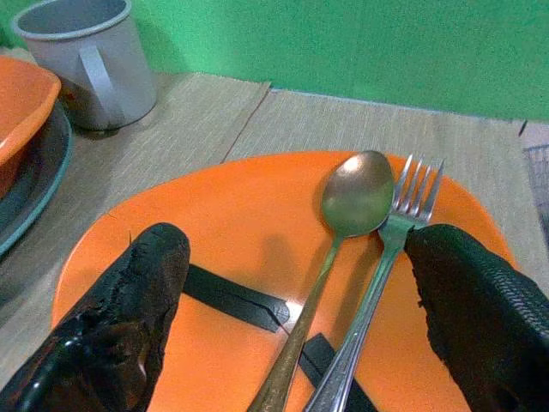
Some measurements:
Camera-wise, the orange plate near (214, 232) or the point at (442, 330), which is closer?
Answer:
the point at (442, 330)
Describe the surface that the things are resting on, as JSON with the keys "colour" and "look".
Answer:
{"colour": "greyish beige", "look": "flat, with a wood-like grain"}
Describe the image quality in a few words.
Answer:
Grainy, but mostly clear
The point at (428, 70) or the spoon near (344, 223), farther from camera?
Answer:
the point at (428, 70)
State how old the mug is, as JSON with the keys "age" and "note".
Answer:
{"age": null, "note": "can't tell the mug's age from a photo"}
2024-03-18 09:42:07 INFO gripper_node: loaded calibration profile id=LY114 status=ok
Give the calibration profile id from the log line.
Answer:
LY114
Estimate how far the orange plate near (214, 232) lies from the spoon near (344, 223) in the physical scene.
Answer:
79 millimeters
